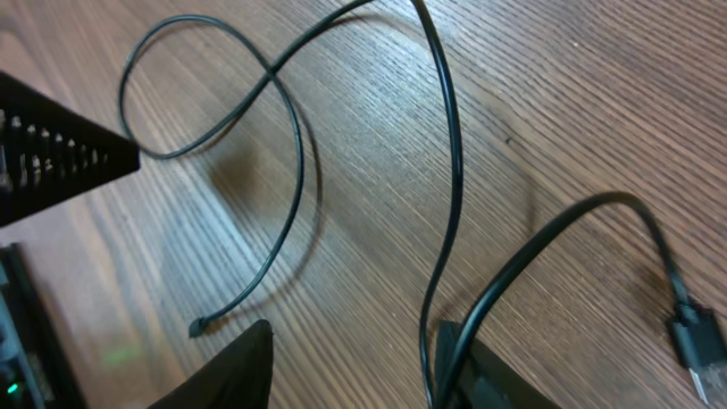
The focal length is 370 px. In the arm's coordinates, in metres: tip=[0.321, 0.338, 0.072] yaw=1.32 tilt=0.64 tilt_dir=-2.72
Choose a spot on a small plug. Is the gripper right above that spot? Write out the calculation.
Small plug: pixel (693, 325)
Spot straight below the gripper: (436, 289)
Offset right in the picture ~ 0.090 m
Offset up in the picture ~ -0.005 m
Picture right, in the arm's axes = (cos(yaw), sin(yaw)) = (cos(1.32), sin(1.32)) = (0.248, 0.969)
Picture up, in the arm's axes = (-sin(yaw), cos(yaw)) = (-0.969, 0.248)
Move = offset right * picture right + offset up * picture up = 0.090 * (0.248, 0.969) + (-0.005) * (-0.969, 0.248) = (0.027, 0.086) m
Target = tip + move = (0.321, 0.338) + (0.027, 0.086) = (0.348, 0.424) m
Distance to move = sqrt(0.027**2 + 0.086**2) = 0.090 m
Lined up (within 0.02 m)? 0.090 >= 0.02, so no
